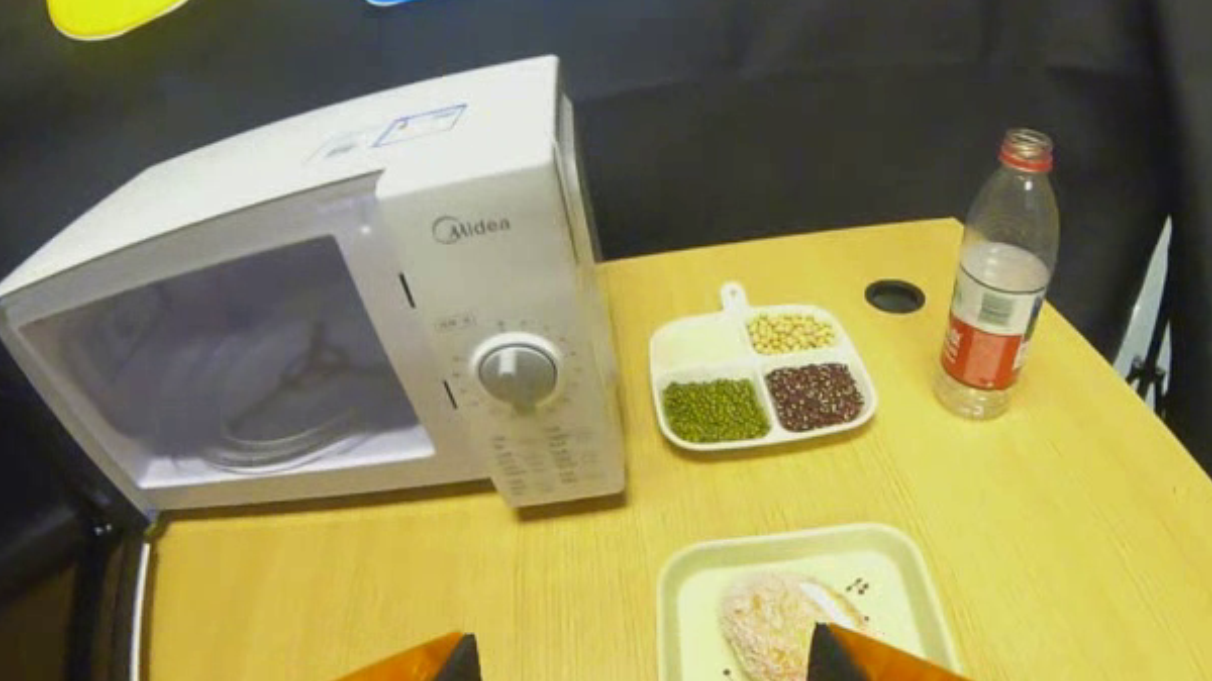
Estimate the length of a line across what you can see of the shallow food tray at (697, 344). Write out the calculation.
Real size ~ 16.2 cm
Edges: (652, 374), (857, 354)
Apparent size = sqrt((857 - 652)**2 + (374 - 354)**2) = 206 px
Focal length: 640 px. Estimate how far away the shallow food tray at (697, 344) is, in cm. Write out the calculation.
Distance from the camera = focal length * real size / apparent size = 640 * 16.2 / 206 = 50.3 cm
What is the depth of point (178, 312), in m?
0.50
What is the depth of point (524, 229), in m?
0.27
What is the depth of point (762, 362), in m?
0.49
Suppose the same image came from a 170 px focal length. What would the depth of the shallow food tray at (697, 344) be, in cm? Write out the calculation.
Distance from the camera = focal length * real size / apparent size = 170 * 16.2 / 206 = 13.4 cm
